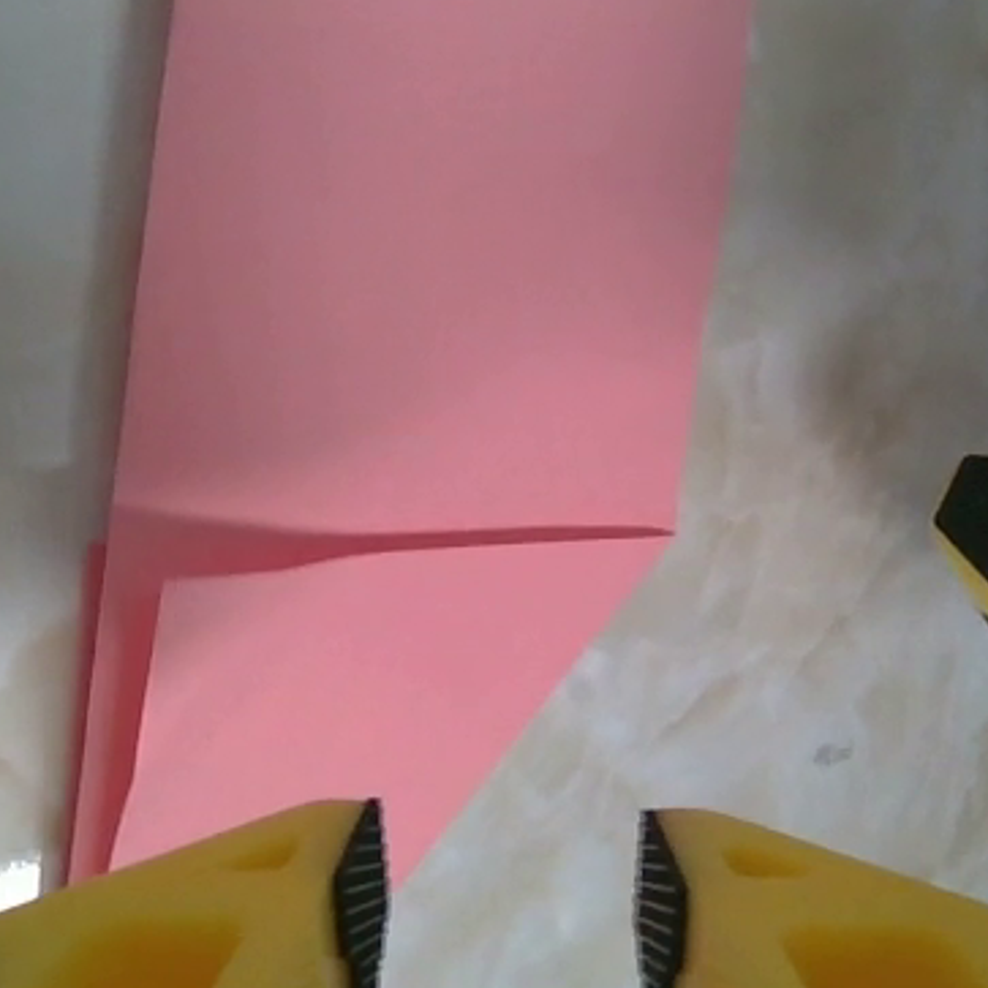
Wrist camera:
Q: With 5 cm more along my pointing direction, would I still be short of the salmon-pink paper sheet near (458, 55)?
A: Yes.
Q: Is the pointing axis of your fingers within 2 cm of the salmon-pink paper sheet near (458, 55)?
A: No.
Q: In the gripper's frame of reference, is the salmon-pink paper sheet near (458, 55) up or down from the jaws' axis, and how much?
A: 5.9 cm up.
